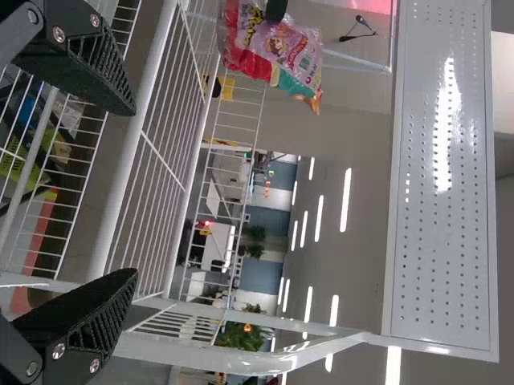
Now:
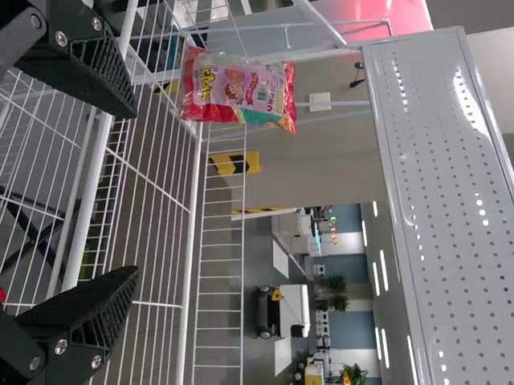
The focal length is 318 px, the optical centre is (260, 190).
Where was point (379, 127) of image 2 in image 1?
[400, 72]
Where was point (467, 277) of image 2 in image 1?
[440, 213]
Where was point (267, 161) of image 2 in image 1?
[242, 92]
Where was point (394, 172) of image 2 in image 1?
[404, 115]
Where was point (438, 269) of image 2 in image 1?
[420, 202]
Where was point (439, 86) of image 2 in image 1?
[458, 51]
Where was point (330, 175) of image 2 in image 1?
[296, 123]
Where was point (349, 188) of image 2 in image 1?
[309, 141]
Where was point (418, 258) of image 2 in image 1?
[406, 190]
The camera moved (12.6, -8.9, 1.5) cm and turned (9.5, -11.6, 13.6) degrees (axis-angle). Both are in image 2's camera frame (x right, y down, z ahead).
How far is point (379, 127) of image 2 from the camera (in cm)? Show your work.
In image 1: (400, 72)
Lens distortion: small
Corrected for the turn = (400, 72) rotated by (-9.5, 11.6, -13.6) degrees = (445, 81)
Shift in x = 445 - 379 = 66 px
Pixels from centre = 445 - 260 = 185 px
Depth = (focal length × move right - pixels from centre × move ahead) / shift = (318 × 12.6 - 185 × 1.5) / 66 = (4006.8 - 277.5) / 66 = 3729.3 / 66 = 56.5 cm
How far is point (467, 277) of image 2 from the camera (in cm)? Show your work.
In image 1: (440, 213)
Lens distortion: small
Corrected for the turn = (440, 213) rotated by (-9.5, 11.6, -13.6) degrees = (548, 215)
Shift in x = 548 - 467 = 81 px
Pixels from centre = 548 - 260 = 288 px
Depth = (focal length × move right - pixels from centre × move ahead) / shift = (318 × 12.6 - 288 × 1.5) / 81 = (4006.8 - 432) / 81 = 3574.8 / 81 = 44.1 cm
